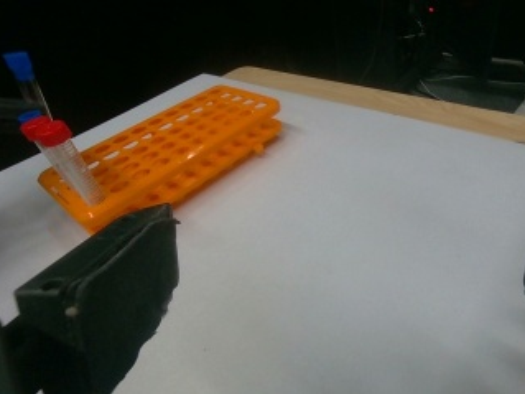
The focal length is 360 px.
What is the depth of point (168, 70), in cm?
120.4
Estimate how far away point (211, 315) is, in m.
0.265
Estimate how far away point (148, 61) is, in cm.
112.9
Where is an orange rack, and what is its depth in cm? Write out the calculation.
Position in the image: (155, 160)
Edge pixels: (65, 209), (278, 104)
Span in the image = sqrt((278 - 65)^2 + (209 - 104)^2) = 237 px
True span: about 23.7 cm
Depth = focal length * true span / span in the image = 360 * 23.7 / 237 = 36.0 cm
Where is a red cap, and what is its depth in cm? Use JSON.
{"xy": [53, 134], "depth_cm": 26.2}
